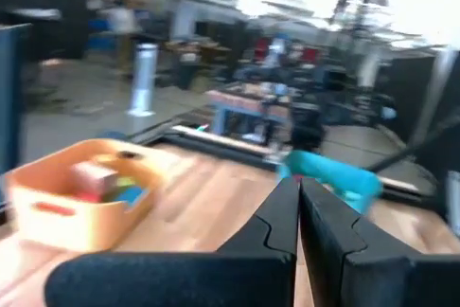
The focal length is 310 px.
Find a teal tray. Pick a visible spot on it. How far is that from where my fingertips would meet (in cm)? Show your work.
Where the fingertips would meet: pixel (300, 192), depth ≈ 11.0 cm
Teal tray: pixel (355, 183), depth ≈ 70.4 cm
Ahead = object depth − fingertip depth = 70.4 − 11.0 = 59.4 cm
Right of the fingertips ≈ 18.2 cm
Down from the fingertips ≈ 8.3 cm
Straight-line distance = √(ahead² + right² + down²) = √(59.4² + 18.2² + 8.3²) = 62.7 cm
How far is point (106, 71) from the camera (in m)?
4.720
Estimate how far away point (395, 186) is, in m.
0.809
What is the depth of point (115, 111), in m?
3.743
